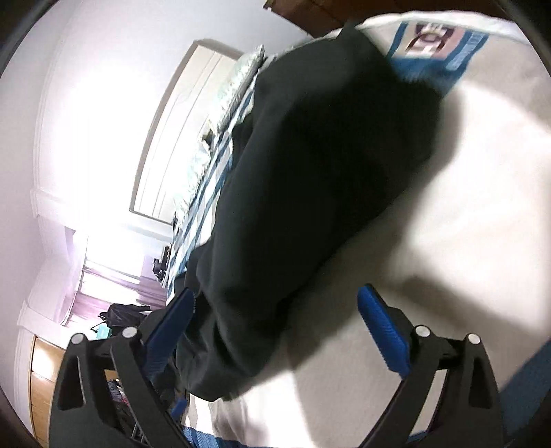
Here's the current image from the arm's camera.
Q1. Tell me how far into the scene the spot at pixel (153, 316) sits, measured from the camera. Reply in plain English.
A1. Around 3.0in.

Q2. Tell me how far into the scene the spot at pixel (170, 326) sits, measured from the camera. Reply in plain English.
A2. Around 3.2in.

Q3. Tell me how far into the scene the spot at pixel (324, 196) sits, measured from the camera. Reply in plain English.
A3. Around 4.9in.

